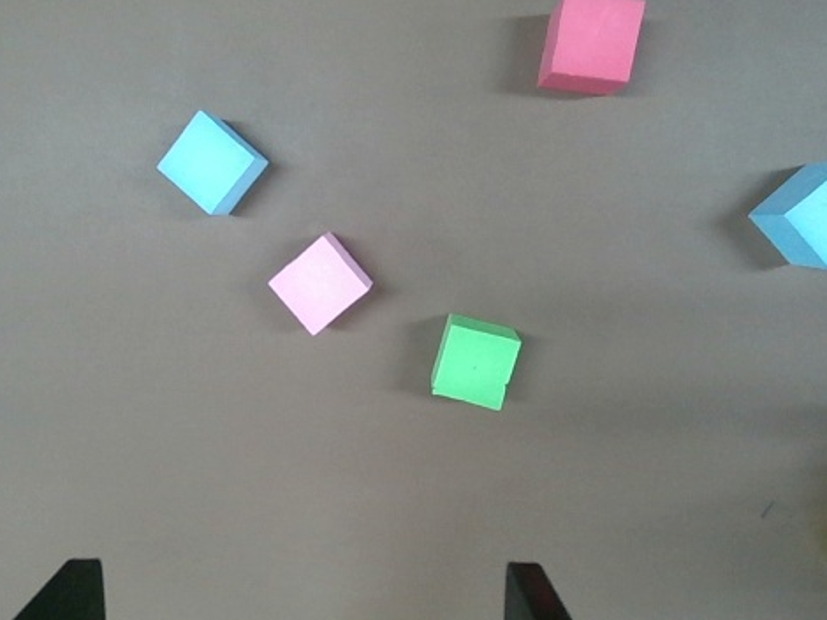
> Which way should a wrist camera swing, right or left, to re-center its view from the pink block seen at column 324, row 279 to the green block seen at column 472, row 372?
Right.
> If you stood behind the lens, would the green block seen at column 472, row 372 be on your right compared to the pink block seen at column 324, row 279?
Yes.
